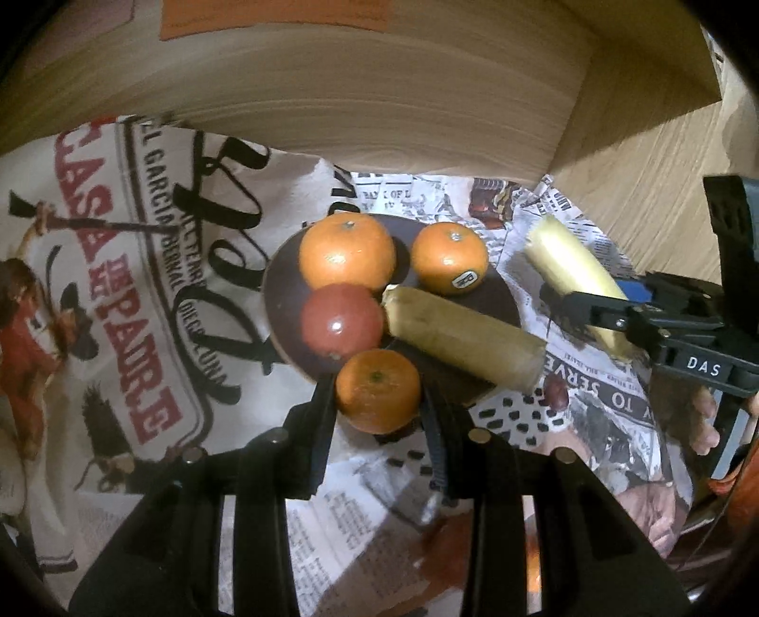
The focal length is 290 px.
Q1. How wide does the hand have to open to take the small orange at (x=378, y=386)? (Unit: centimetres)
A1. 3cm.

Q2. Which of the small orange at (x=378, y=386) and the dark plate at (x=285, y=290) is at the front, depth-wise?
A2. The small orange.

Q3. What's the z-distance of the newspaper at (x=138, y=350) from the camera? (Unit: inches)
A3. 6in.

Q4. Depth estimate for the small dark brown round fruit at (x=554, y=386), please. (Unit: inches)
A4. 7in.

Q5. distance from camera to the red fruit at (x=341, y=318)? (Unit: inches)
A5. 6in.

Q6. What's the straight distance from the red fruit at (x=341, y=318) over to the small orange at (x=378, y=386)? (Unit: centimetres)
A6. 6cm.

